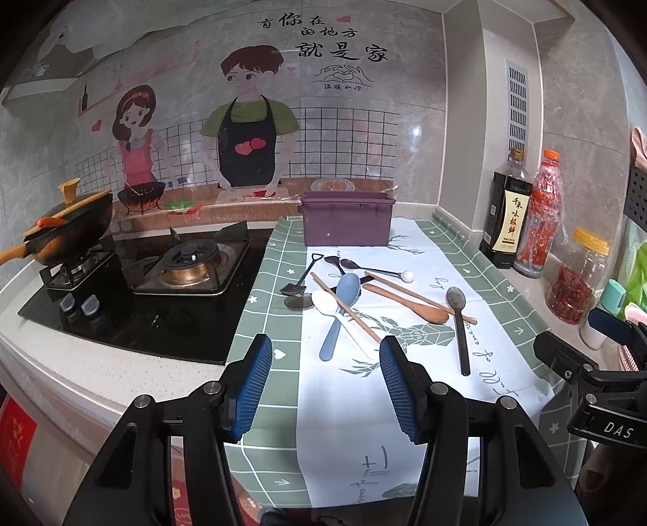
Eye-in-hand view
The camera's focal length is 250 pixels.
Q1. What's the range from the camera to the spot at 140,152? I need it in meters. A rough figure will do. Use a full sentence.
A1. The spot at 140,152 lies at roughly 0.55 meters from the camera.

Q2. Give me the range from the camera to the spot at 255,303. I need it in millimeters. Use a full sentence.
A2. Relative to the camera, the spot at 255,303 sits at a depth of 351 millimeters.

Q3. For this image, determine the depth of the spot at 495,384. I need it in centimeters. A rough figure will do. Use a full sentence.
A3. The spot at 495,384 lies at roughly 22 centimeters from the camera.

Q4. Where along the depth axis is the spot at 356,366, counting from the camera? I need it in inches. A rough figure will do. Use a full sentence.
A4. Along the camera's viewing axis, the spot at 356,366 is 10 inches out.

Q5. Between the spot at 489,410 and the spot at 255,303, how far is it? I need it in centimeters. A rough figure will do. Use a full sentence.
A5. In the real scene, the spot at 255,303 and the spot at 489,410 are separated by 33 centimeters, point to point.

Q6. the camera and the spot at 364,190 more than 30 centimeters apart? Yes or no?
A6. Yes

